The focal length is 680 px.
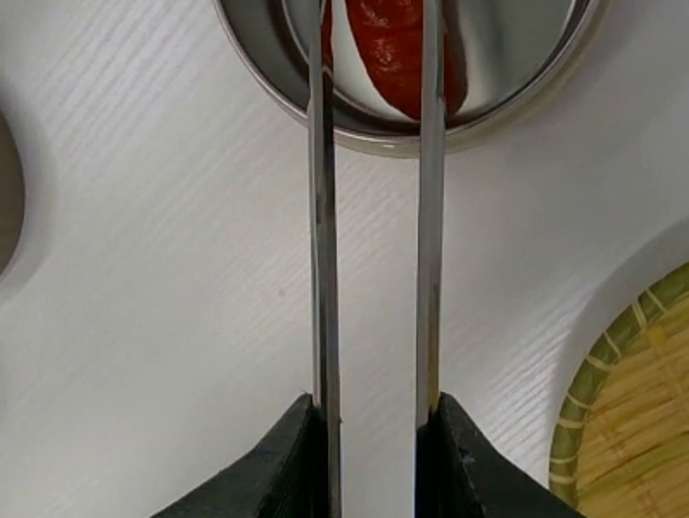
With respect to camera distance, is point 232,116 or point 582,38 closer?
point 582,38

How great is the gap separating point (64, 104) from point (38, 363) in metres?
0.11

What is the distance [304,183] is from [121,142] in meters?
0.07

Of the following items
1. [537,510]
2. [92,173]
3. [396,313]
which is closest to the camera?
[537,510]

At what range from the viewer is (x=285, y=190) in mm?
255

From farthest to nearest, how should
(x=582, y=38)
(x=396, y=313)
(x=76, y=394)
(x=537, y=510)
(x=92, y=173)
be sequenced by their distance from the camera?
1. (x=76, y=394)
2. (x=92, y=173)
3. (x=396, y=313)
4. (x=582, y=38)
5. (x=537, y=510)

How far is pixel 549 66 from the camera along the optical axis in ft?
0.65

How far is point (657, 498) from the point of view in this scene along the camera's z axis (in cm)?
22.7

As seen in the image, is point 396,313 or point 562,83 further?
point 396,313

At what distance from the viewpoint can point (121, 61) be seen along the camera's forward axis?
0.26 m

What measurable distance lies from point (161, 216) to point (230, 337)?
5.4cm

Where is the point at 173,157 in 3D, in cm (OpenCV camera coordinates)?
(-6.4, -3.8, 26.5)

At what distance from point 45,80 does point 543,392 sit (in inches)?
8.76

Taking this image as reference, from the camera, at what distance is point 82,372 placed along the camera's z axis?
0.966 ft

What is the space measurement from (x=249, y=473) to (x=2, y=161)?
0.735 ft

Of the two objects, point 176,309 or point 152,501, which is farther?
point 152,501

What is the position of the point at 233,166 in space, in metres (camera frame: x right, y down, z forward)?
(-0.041, -0.034, 0.259)

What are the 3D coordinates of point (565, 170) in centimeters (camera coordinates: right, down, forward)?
(7.5, -3.0, 22.7)

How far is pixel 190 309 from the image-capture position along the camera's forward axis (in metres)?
0.28

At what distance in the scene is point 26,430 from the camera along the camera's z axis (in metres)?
0.31

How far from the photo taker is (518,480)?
0.303 feet

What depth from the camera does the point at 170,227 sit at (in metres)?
0.27
